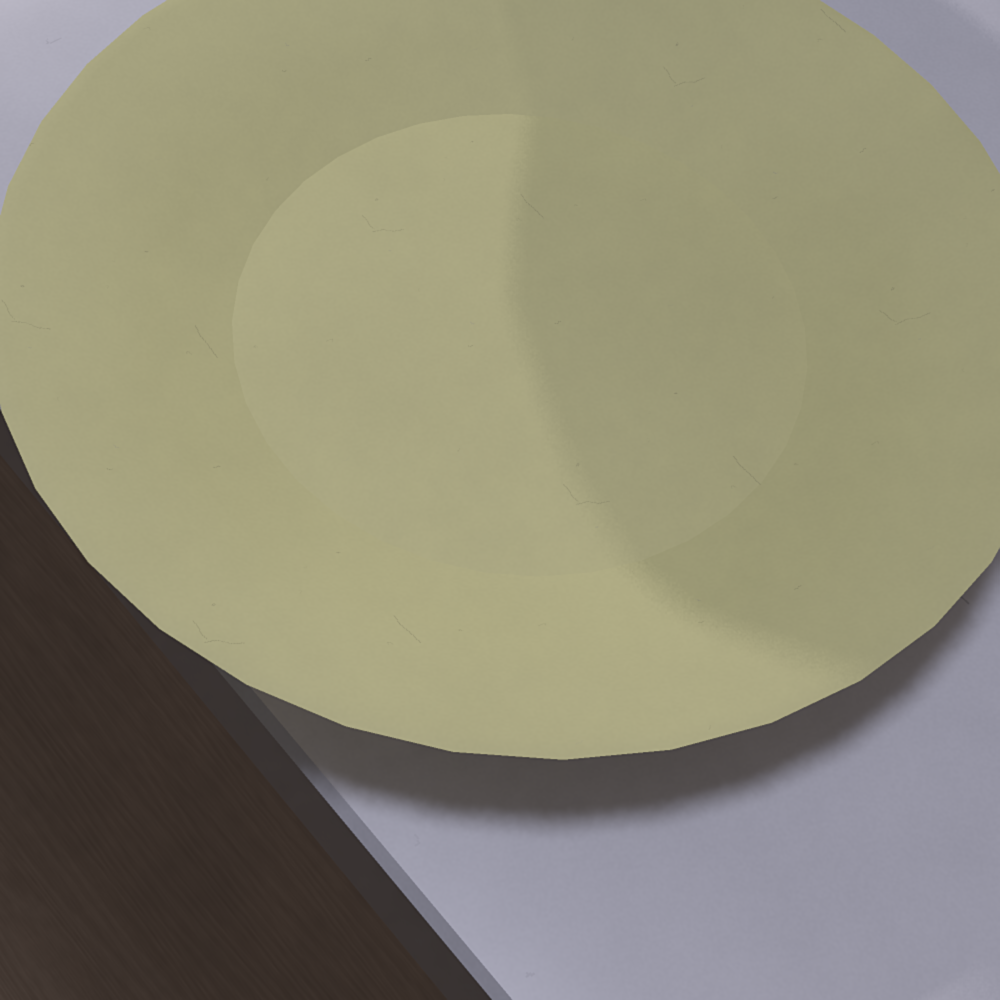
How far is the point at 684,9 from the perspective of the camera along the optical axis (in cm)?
35.8

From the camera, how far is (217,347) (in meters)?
0.316

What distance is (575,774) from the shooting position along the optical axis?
0.926ft

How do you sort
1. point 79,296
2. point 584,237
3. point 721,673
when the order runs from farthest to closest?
point 584,237, point 79,296, point 721,673

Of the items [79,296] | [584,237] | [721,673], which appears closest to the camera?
[721,673]

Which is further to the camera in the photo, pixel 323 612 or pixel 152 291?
pixel 152 291

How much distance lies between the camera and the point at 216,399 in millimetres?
309

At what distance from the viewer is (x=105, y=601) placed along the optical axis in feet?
3.682

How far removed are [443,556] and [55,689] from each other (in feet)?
2.767

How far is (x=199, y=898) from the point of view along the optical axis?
1022 millimetres

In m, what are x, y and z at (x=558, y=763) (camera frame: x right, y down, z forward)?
(0.010, 0.044, 0.283)

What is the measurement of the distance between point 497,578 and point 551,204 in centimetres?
8.9

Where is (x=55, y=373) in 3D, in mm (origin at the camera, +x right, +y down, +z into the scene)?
(-78, -22, 295)

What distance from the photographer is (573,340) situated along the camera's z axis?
1.066 feet

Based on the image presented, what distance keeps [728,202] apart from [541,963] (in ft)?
0.533

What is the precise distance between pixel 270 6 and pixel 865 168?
0.415 feet

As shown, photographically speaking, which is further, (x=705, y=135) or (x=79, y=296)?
(x=705, y=135)

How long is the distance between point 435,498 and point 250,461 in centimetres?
3.4

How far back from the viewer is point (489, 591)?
292mm

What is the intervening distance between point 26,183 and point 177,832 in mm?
785

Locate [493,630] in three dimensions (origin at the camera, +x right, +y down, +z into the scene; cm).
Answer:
(-0.1, 2.2, 28.4)

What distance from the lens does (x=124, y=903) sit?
1.017 metres
